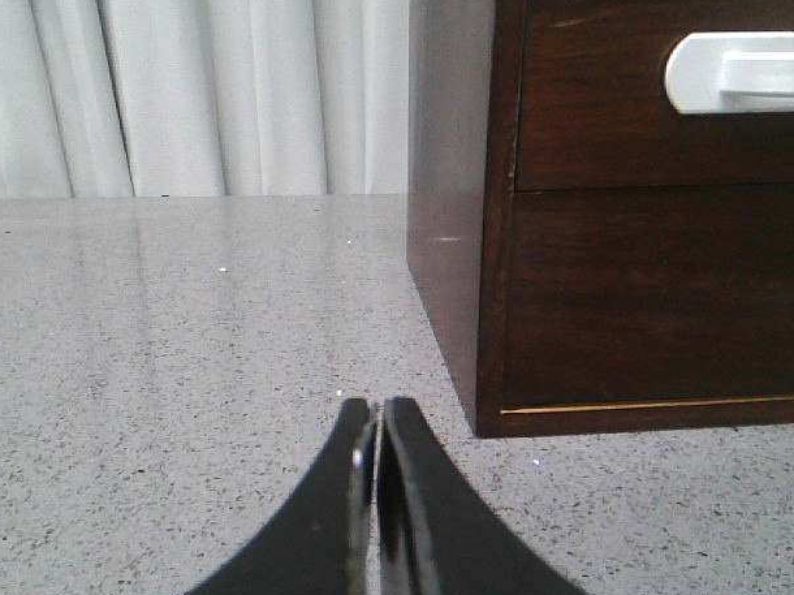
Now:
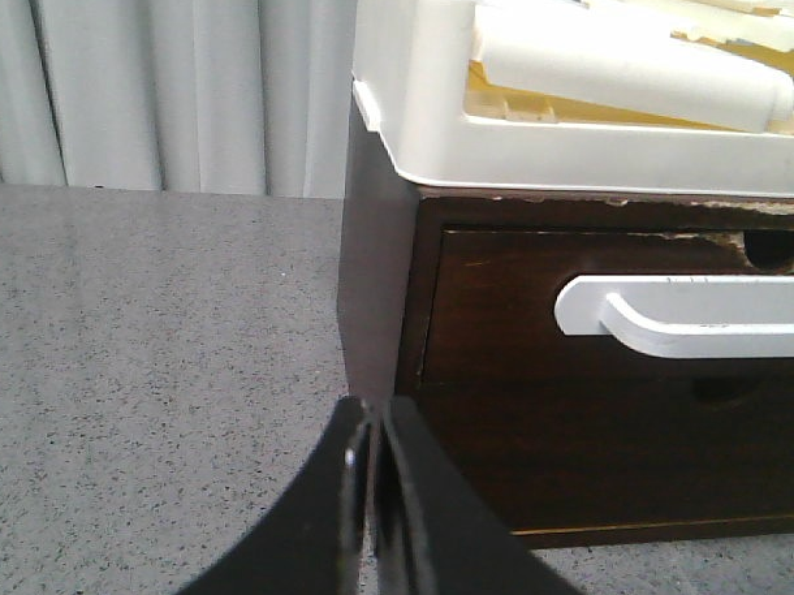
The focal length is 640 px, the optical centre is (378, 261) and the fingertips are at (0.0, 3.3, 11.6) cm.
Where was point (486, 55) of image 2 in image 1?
out of view
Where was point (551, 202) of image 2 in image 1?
out of view
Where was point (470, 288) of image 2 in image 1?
[564, 58]
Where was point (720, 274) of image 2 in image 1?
out of view
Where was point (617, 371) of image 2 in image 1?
[746, 172]
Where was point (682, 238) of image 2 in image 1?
out of view
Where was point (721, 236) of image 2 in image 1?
out of view
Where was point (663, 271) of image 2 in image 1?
[787, 27]
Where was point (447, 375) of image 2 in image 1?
[544, 181]
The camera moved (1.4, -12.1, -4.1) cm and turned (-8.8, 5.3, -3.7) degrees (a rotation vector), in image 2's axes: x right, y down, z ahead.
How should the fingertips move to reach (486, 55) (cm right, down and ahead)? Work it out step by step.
Same point in image 1: out of view, so can't triangulate
Depth ≈ 24.6 cm
Right of the camera = (x - centre x) * depth / focal length = (486 - 378) * 24.6 / 640 = 4.2 cm
Down from the camera = (y - centre y) * depth / focal length = (55 - 261) * 24.6 / 640 = -7.9 cm
From the fingertips = (right, down, depth) - fingertips = (4.2, -7.9, 24.6) - (0.0, 3.3, 11.6) = (4.2, -11.2, 13.0) cm
Between the fingers? no
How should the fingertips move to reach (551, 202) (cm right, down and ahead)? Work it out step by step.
Same point in image 1: out of view, so can't triangulate
Depth ≈ 26.4 cm
Right of the camera = (x - centre x) * depth / focal length = (551 - 378) * 26.4 / 640 = 7.1 cm
Down from the camera = (y - centre y) * depth / focal length = (202 - 261) * 26.4 / 640 = -2.4 cm
From the fingertips = (right, down, depth) - fingertips = (7.1, -2.4, 26.4) - (0.0, 3.3, 11.6) = (7.1, -5.7, 14.8) cm
Between the fingers? no
